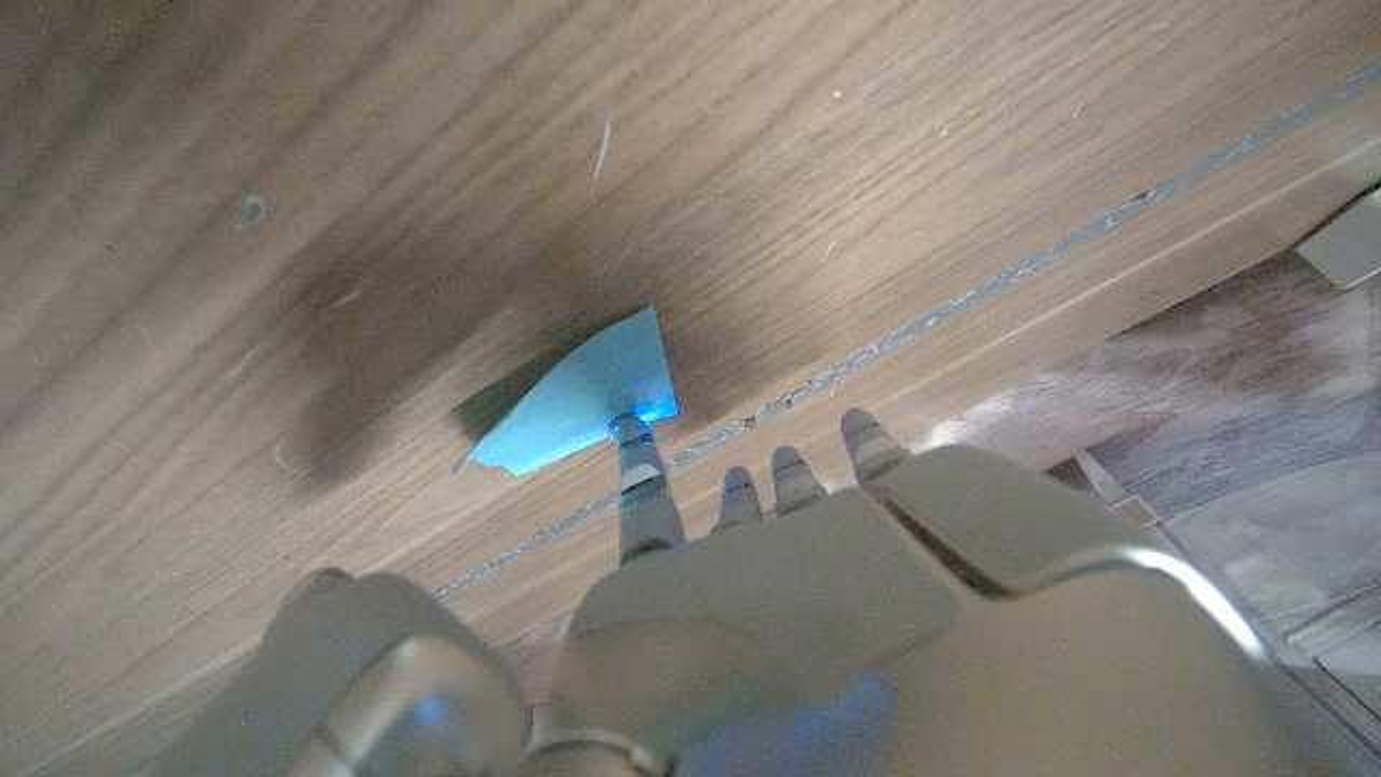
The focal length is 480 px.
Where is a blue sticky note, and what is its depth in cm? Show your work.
Location: (611, 378)
Opposite edges: (492, 427), (664, 360)
Span in pixels = √((664 - 492)² + (427 - 360)²) = 185 px
Physical span ≈ 6.4 cm
Depth = focal length × physical span / span in pixels = 480 × 6.4 / 185 = 16.6 cm
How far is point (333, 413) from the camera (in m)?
0.133
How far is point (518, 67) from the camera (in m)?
0.083
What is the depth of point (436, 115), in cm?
8.4
